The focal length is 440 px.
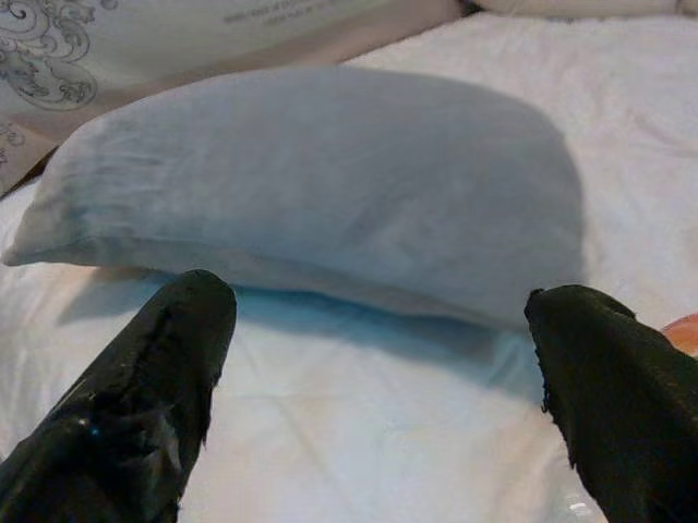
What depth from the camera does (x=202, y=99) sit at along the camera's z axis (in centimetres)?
30.5

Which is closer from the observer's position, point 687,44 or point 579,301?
point 579,301

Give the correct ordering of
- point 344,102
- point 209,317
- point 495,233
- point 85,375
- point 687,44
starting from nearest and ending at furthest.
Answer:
1. point 85,375
2. point 209,317
3. point 495,233
4. point 344,102
5. point 687,44

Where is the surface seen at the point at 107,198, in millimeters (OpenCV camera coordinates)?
(-156, -38, 285)

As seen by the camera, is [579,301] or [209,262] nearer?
[579,301]

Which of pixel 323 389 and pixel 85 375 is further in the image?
pixel 323 389

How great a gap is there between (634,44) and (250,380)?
753mm

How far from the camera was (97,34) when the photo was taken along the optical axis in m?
0.640

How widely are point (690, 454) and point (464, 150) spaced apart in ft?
0.658

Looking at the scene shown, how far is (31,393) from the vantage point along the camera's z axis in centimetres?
32.9

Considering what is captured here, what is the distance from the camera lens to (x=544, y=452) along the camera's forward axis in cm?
21.9

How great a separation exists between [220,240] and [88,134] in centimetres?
14.4

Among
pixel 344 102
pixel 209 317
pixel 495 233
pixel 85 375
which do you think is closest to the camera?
pixel 85 375

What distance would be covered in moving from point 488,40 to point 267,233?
75.5cm

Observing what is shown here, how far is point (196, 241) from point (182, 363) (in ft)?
0.688

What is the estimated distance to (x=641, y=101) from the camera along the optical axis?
516mm

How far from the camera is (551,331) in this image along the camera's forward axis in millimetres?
91

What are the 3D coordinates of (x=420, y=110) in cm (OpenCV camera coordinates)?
(4.3, -8.8, 26.4)

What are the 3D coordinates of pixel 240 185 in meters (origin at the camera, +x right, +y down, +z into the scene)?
(-0.062, -0.041, 0.252)

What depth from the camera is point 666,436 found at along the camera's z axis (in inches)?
2.38

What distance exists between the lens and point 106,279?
0.401 metres

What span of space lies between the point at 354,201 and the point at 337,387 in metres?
0.117

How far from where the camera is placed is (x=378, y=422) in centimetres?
24.8
